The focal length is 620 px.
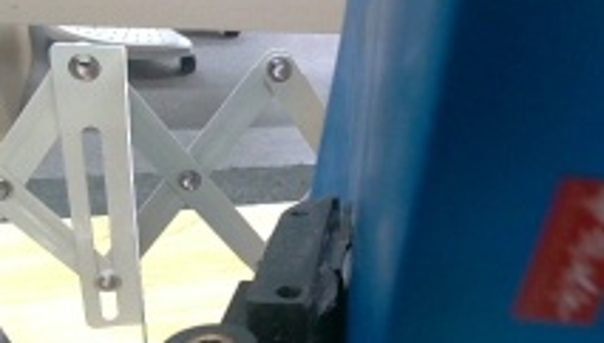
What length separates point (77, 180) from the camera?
247 millimetres

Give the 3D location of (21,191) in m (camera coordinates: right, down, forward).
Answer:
(-0.105, 0.008, 0.245)

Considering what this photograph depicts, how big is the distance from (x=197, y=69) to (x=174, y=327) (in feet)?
5.785

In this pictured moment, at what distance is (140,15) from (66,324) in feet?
3.905

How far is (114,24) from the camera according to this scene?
1403 millimetres

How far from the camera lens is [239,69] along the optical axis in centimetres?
204.6

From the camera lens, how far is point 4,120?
4.995 ft

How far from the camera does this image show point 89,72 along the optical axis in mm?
225

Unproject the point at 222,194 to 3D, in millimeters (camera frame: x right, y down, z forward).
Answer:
(-33, 10, 268)

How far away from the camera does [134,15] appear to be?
4.606 ft

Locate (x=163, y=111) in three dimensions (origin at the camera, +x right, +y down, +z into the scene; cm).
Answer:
(-37.6, -16.1, 177.0)

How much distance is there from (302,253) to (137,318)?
215mm

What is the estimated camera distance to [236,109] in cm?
25.0

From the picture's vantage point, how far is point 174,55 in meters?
1.932

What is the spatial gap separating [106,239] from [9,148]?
60 millimetres

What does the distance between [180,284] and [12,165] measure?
5.04 inches

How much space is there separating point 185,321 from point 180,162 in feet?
0.342

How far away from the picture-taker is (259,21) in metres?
1.464
